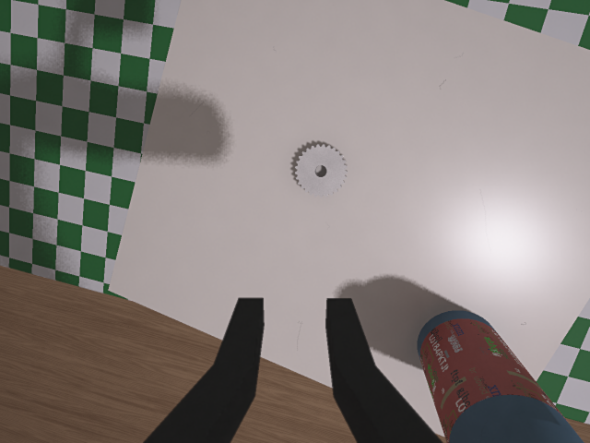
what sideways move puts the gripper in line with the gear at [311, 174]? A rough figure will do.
right by 12 mm
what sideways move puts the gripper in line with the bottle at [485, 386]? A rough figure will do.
right by 110 mm
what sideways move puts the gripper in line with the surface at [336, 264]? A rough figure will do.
right by 34 mm
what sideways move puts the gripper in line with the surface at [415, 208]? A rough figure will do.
right by 96 mm
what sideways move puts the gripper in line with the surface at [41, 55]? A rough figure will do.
left by 222 mm
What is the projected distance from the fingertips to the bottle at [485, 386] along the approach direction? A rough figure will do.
58 mm
